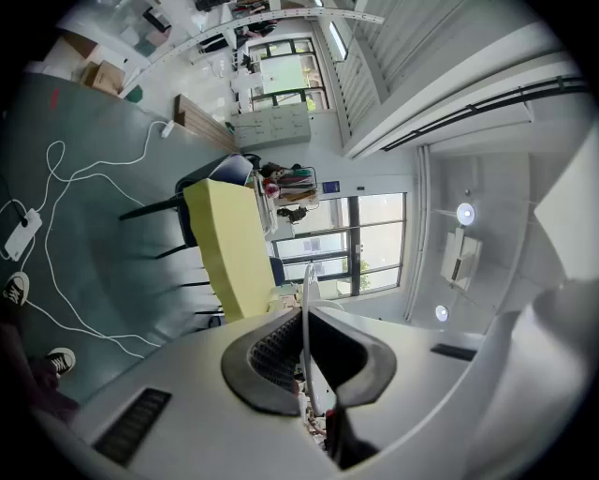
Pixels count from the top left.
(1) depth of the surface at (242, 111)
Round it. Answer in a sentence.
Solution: The camera sees the surface at (242, 111) at a depth of 2.8 metres.
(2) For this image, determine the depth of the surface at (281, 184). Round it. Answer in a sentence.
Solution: The range from the camera to the surface at (281, 184) is 3.0 metres.
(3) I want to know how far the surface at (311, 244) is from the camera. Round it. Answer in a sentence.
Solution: In camera coordinates, the surface at (311, 244) has a depth of 4.3 metres.
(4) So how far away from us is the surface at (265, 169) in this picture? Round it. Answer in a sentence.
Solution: The distance from the camera to the surface at (265, 169) is 3.0 metres.
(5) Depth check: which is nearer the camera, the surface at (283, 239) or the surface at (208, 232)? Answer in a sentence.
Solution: Between the surface at (283, 239) and the surface at (208, 232), the one more in the foreground is the surface at (208, 232).
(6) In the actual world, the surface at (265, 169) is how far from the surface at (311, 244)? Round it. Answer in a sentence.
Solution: The Euclidean distance from the surface at (265, 169) to the surface at (311, 244) measures 2.5 metres.
